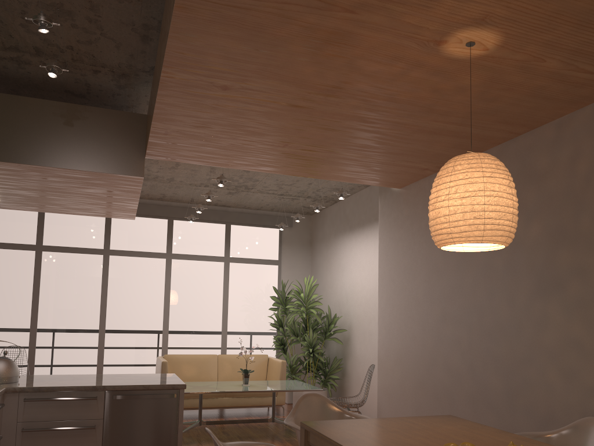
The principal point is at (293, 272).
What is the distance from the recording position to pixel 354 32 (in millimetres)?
2495

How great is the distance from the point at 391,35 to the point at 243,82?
94 cm

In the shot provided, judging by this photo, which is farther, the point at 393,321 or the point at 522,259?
the point at 393,321

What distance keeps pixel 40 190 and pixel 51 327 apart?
3.77 m

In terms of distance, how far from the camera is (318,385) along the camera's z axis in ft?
29.8

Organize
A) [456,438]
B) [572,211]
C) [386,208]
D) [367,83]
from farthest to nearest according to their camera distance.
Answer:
[386,208]
[572,211]
[367,83]
[456,438]

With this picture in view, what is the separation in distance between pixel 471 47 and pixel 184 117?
195 cm

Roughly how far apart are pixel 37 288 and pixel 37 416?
5280 mm

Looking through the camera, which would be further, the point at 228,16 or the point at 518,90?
the point at 518,90

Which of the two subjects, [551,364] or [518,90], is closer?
[518,90]

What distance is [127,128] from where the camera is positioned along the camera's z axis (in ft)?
14.8

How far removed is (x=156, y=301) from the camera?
876cm

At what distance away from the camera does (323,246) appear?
919cm

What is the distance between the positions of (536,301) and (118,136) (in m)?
3.64

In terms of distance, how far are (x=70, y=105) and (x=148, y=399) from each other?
2.58 m

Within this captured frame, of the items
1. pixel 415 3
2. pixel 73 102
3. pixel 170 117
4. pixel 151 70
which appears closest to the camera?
pixel 415 3

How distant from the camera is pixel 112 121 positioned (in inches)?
177

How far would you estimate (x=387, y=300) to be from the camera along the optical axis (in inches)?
218

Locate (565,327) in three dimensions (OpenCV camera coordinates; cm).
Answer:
(177, 35, 332)

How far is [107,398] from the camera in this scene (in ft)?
11.9

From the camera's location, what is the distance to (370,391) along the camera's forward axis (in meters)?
7.27

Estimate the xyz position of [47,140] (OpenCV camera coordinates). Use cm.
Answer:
(-207, -111, 430)

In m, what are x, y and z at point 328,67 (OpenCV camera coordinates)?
(0.20, -1.14, 2.84)
